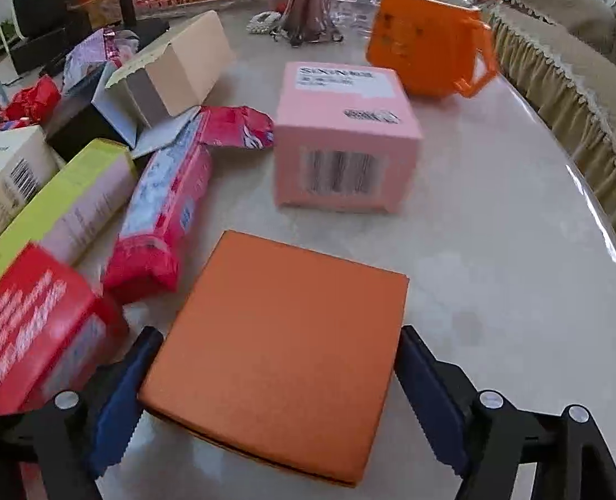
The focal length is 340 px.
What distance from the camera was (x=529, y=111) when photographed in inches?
9.89

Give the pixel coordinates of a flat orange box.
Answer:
(279, 353)

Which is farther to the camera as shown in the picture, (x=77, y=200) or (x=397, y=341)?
(x=77, y=200)

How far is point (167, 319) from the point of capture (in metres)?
0.126

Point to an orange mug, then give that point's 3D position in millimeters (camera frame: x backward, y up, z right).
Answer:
(430,42), at (-193, 142, 88)

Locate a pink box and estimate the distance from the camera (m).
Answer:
(343, 136), 0.128 m

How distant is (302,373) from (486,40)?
0.762 feet

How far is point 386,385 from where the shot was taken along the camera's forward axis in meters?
0.088

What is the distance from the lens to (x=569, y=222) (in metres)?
0.168

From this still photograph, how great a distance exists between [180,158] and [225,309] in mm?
82

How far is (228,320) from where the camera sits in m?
0.098

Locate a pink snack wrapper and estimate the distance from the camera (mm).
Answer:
(163, 220), 117 mm

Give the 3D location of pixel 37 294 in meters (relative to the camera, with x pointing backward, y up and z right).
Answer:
(-0.087, -0.016, -0.089)

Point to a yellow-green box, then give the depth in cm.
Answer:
(63,209), 11.6 cm

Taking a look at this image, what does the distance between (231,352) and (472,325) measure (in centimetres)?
9.8

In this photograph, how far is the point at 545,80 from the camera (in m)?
0.584

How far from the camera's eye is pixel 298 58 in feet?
0.888

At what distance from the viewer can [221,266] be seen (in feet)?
0.360

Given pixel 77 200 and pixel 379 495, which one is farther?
pixel 77 200

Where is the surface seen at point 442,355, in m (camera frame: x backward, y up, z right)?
(-0.121, -0.041, 0.053)

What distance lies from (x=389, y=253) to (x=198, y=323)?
89 mm

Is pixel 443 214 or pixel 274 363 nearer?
pixel 274 363
